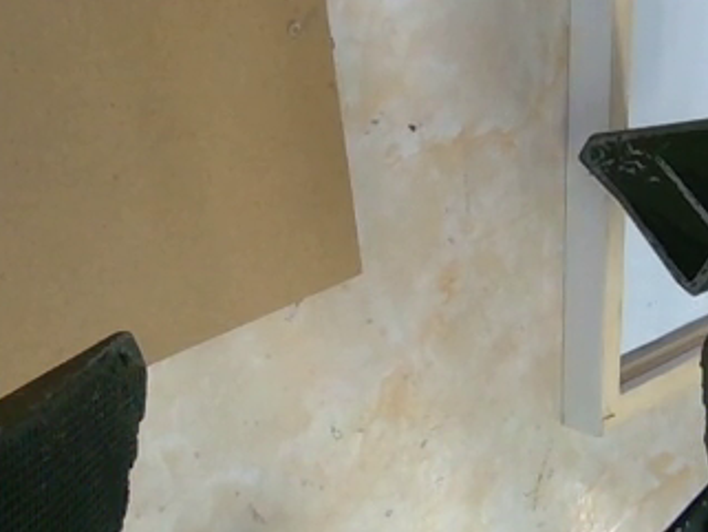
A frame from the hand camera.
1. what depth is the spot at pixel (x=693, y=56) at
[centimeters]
45.7
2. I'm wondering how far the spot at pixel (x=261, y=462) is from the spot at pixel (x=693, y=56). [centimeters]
29.7
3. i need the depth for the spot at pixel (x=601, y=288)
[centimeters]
40.1
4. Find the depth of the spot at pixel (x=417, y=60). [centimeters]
33.1
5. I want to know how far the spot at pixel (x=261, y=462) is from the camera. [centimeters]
31.2
